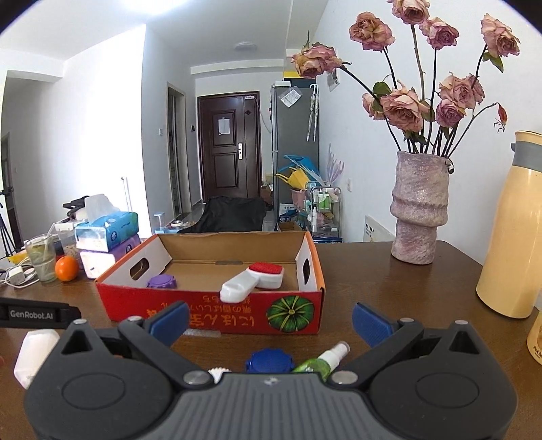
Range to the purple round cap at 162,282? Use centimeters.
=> about 41.0 centimeters
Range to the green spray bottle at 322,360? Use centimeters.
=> about 23.3 centimeters
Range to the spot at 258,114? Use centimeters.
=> about 410.3 centimeters
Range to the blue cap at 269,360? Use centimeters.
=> about 25.0 centimeters
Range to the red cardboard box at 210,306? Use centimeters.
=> about 29.7 centimeters
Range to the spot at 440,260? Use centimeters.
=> about 49.6 centimeters
